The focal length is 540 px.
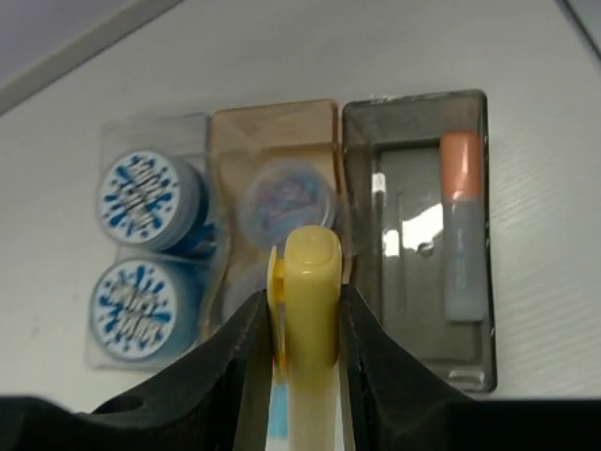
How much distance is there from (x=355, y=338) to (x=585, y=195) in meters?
0.273

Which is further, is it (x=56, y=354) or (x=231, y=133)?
(x=56, y=354)

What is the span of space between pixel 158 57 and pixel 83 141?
90mm

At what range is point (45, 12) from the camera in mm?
457

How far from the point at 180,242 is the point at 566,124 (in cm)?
25.3

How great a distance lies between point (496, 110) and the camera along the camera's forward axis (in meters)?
0.344

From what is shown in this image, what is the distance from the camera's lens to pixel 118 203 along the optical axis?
331 mm

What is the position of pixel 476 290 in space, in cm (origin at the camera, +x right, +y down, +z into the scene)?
(9.5, 3.5, 28.3)

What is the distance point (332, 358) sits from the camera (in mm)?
147

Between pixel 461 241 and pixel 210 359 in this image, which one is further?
pixel 461 241

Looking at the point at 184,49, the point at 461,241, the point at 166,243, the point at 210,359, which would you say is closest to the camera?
the point at 210,359

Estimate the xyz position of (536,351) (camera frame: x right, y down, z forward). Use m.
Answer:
(0.142, 0.076, 0.312)

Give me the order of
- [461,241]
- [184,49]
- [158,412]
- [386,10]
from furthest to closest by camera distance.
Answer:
1. [184,49]
2. [386,10]
3. [461,241]
4. [158,412]

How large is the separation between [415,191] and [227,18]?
20.9cm

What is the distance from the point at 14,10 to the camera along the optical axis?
44.4 cm

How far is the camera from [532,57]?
343mm

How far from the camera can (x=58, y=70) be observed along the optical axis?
46.0 cm

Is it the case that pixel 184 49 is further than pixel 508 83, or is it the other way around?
pixel 184 49

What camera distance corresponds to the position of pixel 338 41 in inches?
15.13

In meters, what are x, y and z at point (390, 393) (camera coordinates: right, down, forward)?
(0.013, 0.025, 0.078)

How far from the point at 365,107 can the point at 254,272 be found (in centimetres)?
11.5

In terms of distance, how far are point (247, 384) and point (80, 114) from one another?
1.297 feet

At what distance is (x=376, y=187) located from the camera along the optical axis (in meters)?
0.322
